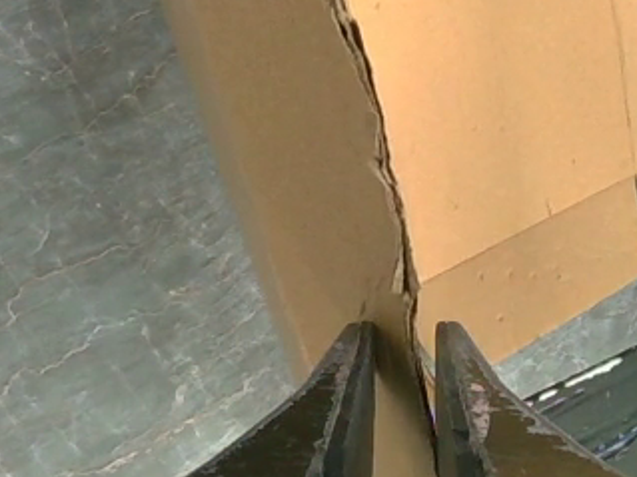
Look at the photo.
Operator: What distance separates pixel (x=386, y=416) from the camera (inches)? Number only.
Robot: 5.8
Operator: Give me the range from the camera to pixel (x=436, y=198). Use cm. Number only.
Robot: 39.9
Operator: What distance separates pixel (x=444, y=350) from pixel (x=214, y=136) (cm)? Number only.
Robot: 23.8
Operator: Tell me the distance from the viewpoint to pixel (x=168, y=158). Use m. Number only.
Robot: 0.339
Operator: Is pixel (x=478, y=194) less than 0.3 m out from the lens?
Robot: No
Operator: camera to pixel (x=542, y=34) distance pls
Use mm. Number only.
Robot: 403
